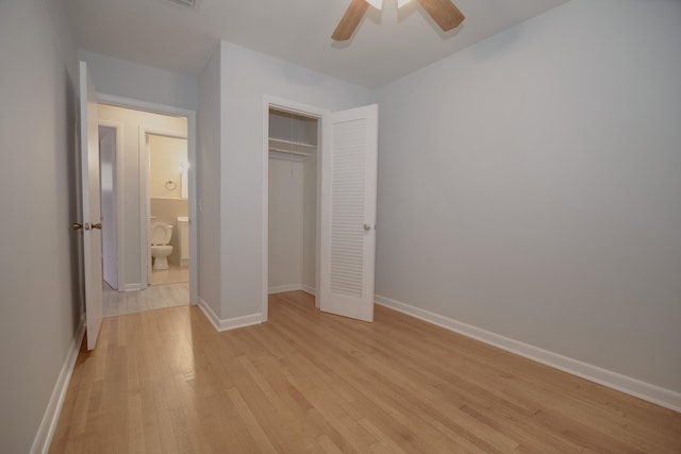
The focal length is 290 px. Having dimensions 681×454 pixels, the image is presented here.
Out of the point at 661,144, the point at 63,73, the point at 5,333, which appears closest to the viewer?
the point at 5,333

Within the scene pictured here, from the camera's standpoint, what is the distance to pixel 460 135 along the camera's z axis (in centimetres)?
265

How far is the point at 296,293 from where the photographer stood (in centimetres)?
380

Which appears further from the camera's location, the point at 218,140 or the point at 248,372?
the point at 218,140

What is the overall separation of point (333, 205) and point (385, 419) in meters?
2.01

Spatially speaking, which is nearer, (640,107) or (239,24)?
(640,107)

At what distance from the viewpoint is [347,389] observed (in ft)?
5.76

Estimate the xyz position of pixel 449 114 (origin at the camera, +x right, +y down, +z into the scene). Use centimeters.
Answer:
(102, -105, 274)

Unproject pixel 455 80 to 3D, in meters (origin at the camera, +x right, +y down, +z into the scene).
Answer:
(1.06, -1.34, 2.68)

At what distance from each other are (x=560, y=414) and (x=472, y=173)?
1.77m

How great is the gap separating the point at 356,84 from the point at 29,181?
9.80 ft

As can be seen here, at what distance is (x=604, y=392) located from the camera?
5.88 feet

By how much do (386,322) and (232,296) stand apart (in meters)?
1.48

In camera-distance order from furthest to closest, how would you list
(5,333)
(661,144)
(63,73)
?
(63,73), (661,144), (5,333)

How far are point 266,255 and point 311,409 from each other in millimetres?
1527

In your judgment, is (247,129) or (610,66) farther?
(247,129)

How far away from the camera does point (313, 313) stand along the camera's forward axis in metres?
3.10

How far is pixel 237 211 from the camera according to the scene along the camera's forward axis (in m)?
2.63

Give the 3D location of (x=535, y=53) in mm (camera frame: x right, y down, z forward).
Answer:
(1439, -1278, 2158)

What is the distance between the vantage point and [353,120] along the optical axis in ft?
9.52

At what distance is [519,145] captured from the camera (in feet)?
7.41

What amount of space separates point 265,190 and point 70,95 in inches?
64.4

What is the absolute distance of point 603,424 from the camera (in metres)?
1.52
